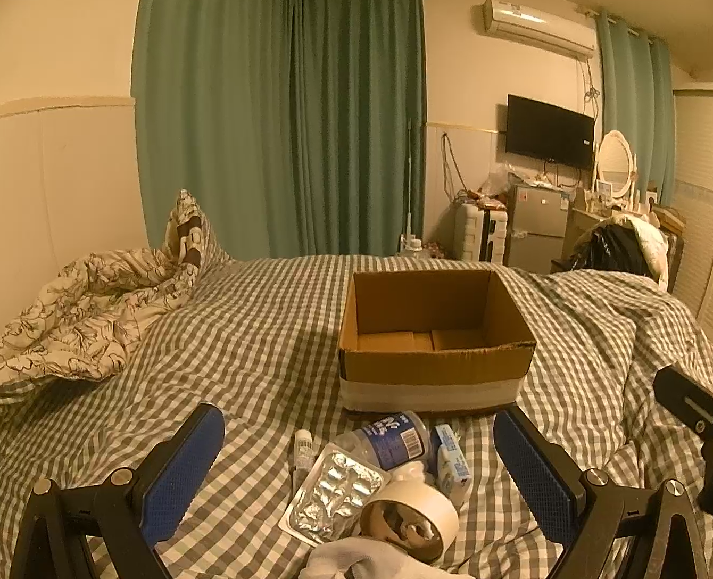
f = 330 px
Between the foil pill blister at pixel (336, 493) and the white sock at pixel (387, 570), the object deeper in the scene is the foil pill blister.
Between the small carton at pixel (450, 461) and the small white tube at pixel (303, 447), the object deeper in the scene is the small white tube.
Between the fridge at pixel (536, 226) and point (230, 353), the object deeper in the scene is the fridge at pixel (536, 226).
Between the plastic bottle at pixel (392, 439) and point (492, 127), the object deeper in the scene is point (492, 127).
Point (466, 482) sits 9.5 inches from the camera.
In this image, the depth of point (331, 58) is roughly 76.3 inches.
